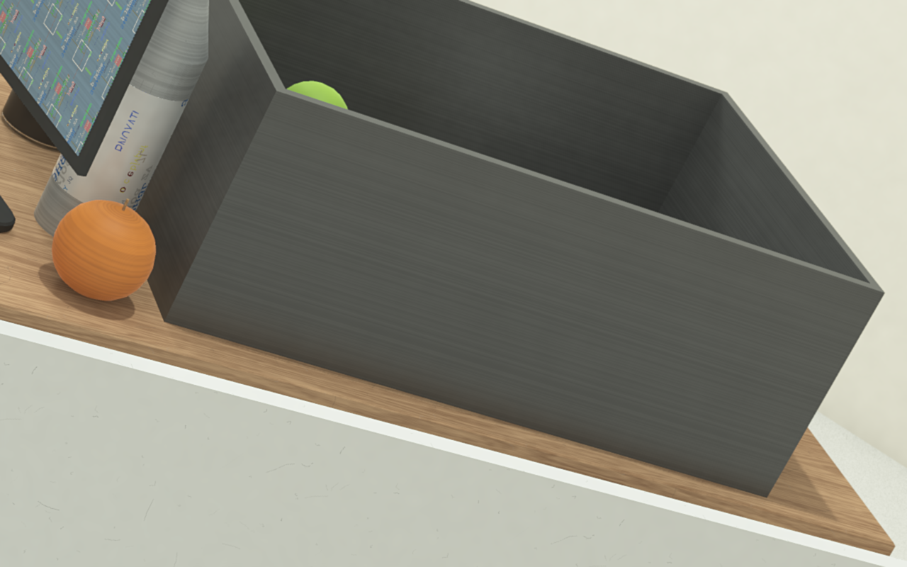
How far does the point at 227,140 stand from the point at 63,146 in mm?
205

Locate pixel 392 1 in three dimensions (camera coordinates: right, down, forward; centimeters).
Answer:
(-5.6, -26.0, 301.4)

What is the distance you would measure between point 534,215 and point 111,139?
1.159 feet

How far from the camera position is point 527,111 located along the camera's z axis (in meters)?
3.112

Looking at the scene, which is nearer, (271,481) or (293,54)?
(271,481)

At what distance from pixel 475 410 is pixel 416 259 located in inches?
6.46

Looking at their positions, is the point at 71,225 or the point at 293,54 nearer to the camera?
the point at 71,225

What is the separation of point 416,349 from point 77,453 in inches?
20.48

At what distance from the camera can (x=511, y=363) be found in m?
2.771

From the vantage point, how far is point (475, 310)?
2735mm

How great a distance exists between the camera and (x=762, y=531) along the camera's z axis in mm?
2515

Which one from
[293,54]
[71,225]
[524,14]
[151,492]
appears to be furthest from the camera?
[524,14]

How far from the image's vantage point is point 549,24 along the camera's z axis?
6.038 metres

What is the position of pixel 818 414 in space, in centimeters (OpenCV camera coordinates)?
(66.4, 23.9, 594.4)

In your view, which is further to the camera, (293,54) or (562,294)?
(293,54)

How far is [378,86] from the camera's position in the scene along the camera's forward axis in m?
3.054

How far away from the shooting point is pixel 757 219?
3.043 meters

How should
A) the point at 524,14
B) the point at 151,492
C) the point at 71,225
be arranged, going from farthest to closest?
1. the point at 524,14
2. the point at 71,225
3. the point at 151,492

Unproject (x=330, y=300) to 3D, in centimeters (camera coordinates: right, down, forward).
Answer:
(-10.1, 1.4, 269.1)

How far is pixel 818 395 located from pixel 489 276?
347 mm

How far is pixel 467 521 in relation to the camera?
2.413 metres

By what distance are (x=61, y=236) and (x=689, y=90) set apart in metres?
0.784

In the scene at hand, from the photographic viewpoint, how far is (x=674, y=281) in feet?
9.109
